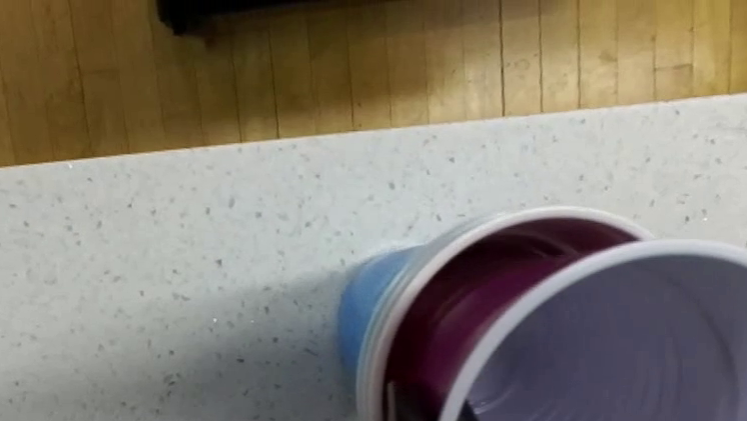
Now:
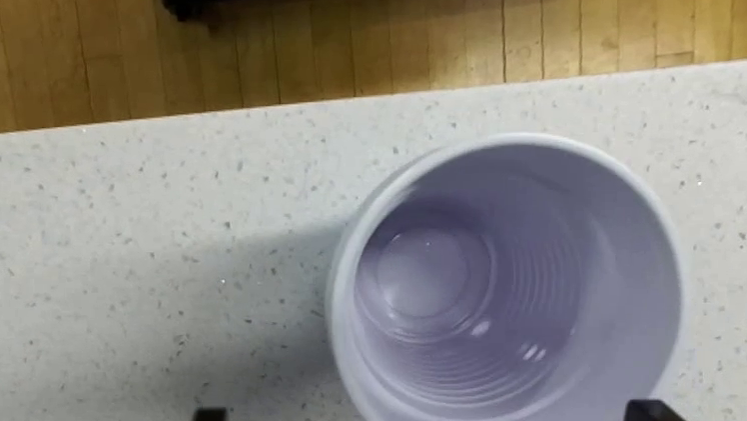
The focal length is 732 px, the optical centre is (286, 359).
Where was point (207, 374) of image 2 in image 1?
[198, 415]
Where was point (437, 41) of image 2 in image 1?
[435, 54]
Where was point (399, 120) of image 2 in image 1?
[396, 155]
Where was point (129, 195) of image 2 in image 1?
[117, 232]
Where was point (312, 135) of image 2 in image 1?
[305, 170]
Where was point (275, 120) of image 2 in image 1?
[267, 155]
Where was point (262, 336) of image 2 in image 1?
[255, 376]
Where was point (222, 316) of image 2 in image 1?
[213, 355]
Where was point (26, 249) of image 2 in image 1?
[11, 287]
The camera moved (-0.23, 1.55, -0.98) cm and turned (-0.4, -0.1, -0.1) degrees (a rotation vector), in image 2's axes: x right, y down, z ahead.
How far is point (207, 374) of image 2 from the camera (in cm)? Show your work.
Match in image 1: (198, 415)
Lens distortion: small
Without the rotation = (198, 415) rotated by (0.4, 0.1, 0.1) degrees = (199, 410)
Disparity in y = 410 - 374 = 36 px
Pixels from centre = 410 - 359 = 51 px
Depth = (focal length * move down - pixels from centre * move ahead) / disparity = (732 * 1.55 - 51 * (-0.98)) / 36 = (1134.6 - (-49.98)) / 36 = 1184.58 / 36 = 32.9 cm
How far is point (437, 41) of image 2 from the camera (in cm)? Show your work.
Match in image 1: (435, 54)
Lens distortion: small
Without the rotation = (435, 54) rotated by (0.4, 0.1, 0.1) degrees = (437, 48)
Disparity in y = 48 - 41 = 7 px, too small to triangulate
Depth by eye: about 108.9 cm
